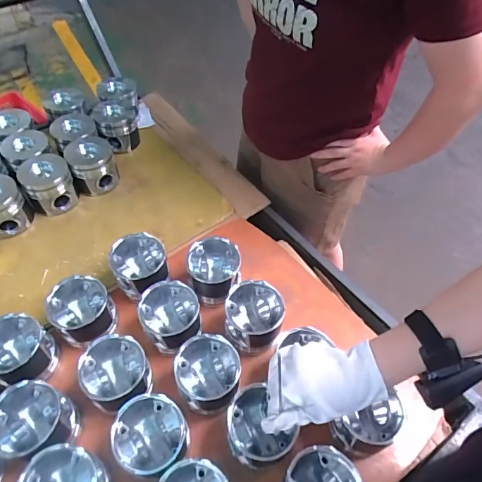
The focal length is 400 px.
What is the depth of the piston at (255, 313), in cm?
65.9
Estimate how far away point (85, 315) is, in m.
0.61
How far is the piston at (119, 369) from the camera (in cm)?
60.2
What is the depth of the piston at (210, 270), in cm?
71.1
